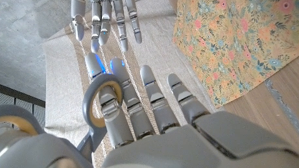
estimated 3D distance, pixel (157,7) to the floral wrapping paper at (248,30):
0.643 m
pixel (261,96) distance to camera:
0.352 m
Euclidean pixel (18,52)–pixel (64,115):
0.741 m
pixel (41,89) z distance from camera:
1.399 m
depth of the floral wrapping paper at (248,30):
0.289 m
